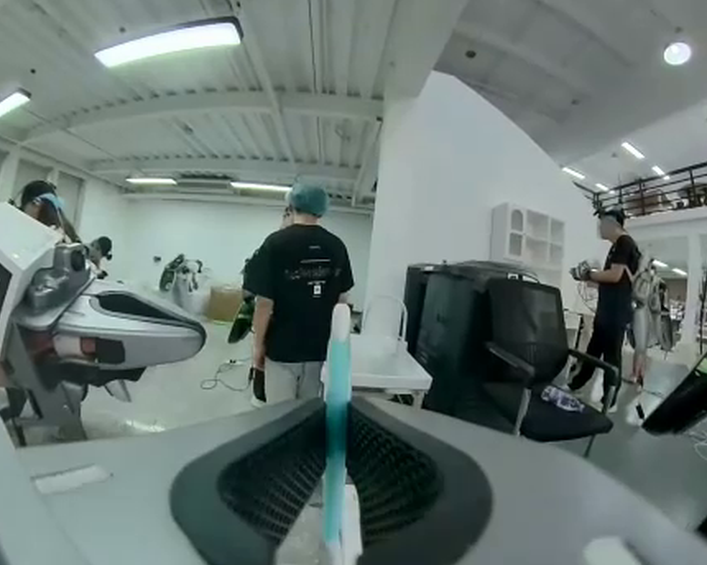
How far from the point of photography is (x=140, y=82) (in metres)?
1.631

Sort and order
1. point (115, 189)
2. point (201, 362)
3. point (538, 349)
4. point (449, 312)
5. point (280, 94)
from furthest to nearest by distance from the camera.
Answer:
point (115, 189), point (201, 362), point (280, 94), point (449, 312), point (538, 349)

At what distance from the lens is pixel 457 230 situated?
2660 mm

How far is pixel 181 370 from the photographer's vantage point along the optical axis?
7.427 ft

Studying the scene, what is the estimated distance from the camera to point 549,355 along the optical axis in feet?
3.542

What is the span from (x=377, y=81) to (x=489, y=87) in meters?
5.030

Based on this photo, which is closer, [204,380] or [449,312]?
[449,312]

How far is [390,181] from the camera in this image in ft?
5.759

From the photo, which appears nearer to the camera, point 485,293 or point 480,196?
point 485,293

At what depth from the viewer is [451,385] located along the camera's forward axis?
4.215 ft

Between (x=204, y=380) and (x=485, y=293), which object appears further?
(x=204, y=380)

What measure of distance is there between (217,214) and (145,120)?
233.0cm

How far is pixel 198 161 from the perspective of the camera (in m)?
3.608

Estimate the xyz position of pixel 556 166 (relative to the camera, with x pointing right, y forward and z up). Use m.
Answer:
(2.851, 2.774, 1.600)

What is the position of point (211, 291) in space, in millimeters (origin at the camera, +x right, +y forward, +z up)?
(-2864, 4602, -189)

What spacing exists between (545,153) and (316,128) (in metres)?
3.087

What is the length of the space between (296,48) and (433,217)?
2047 mm

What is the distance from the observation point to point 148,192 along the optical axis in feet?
13.926

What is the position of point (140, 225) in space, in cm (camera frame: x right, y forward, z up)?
(-470.8, 441.0, 125.4)

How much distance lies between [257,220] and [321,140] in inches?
90.38

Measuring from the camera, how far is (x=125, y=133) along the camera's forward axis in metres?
2.563

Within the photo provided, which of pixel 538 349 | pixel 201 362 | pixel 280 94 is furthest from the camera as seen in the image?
pixel 201 362

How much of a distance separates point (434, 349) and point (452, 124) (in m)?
2.642
